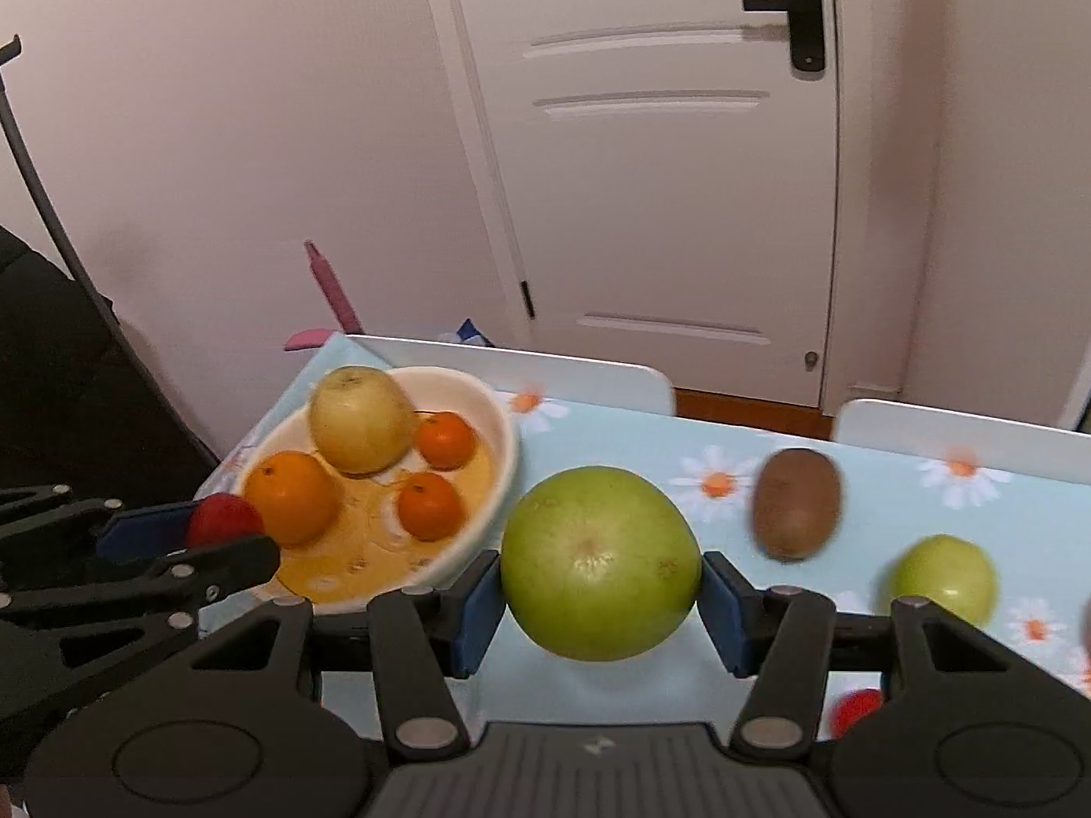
Looking at the large green fruit located at <599, 559> and the green apple located at <949, 570>, the one further back is the green apple.
The estimated width of the large green fruit located at <599, 559> is 4.4 centimeters.
The estimated distance from the kiwi located at <795, 506> to the green apple located at <949, 570> is 8.6 centimeters.
